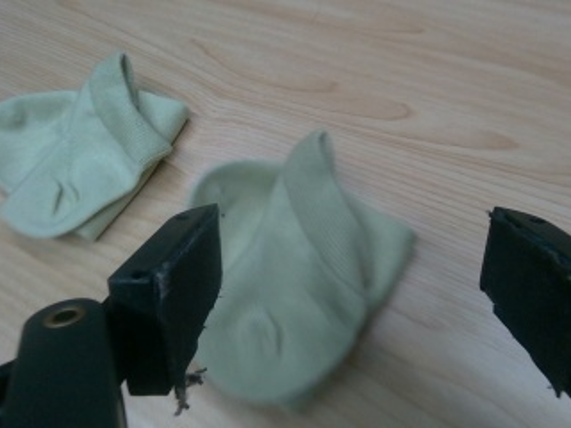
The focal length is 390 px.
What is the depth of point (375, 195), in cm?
17.0
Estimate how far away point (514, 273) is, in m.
0.087
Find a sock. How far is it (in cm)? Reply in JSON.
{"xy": [314, 252], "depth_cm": 13.5}
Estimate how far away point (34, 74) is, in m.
0.229
